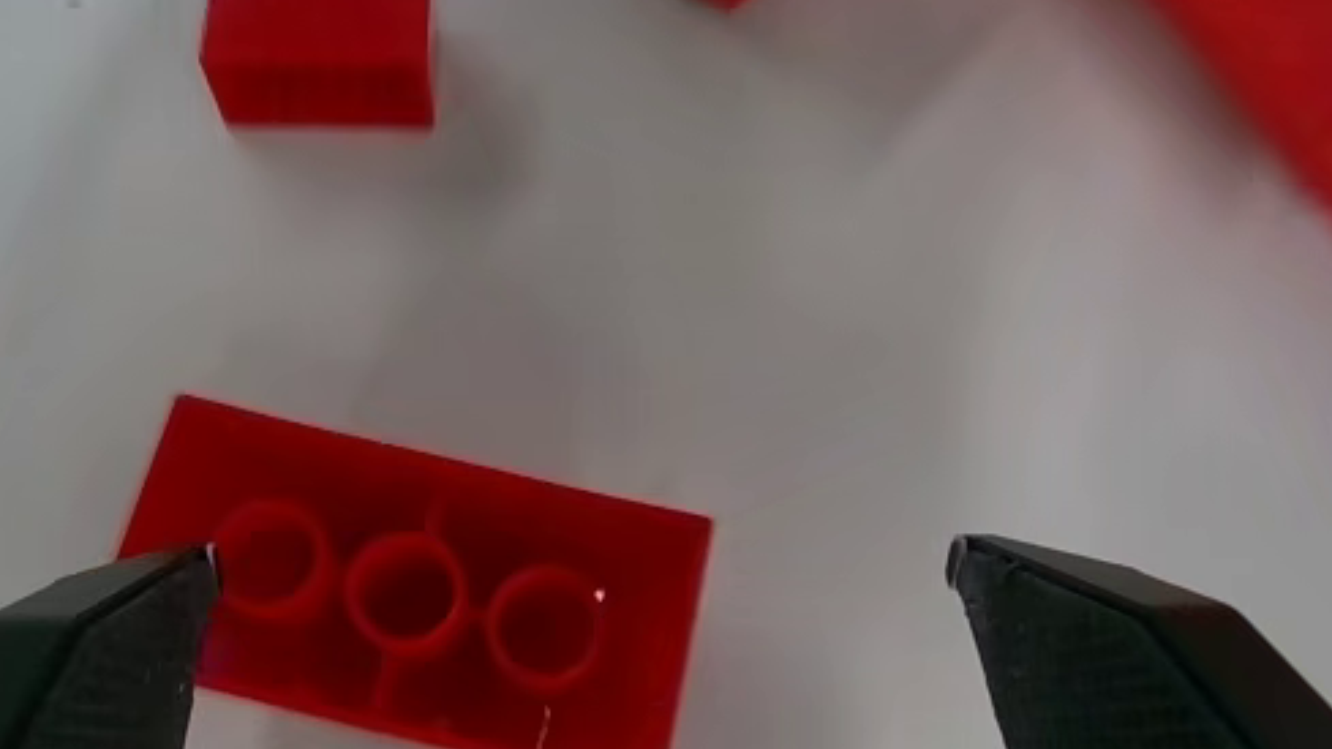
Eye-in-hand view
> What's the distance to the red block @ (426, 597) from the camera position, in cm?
Close to 11.6 cm.
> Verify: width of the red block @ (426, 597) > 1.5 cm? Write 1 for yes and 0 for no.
1
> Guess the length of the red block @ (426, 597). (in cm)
Roughly 6.2 cm at its longest.
